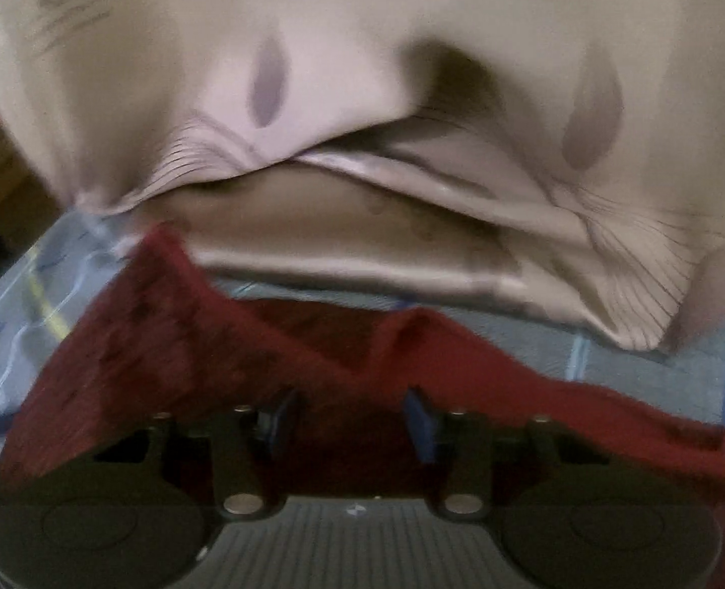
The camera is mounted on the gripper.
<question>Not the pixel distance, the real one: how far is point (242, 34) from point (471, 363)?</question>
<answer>Roughly 331 mm.</answer>
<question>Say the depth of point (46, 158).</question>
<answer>Roughly 414 mm.</answer>
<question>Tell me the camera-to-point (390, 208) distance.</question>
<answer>Roughly 259 mm.</answer>
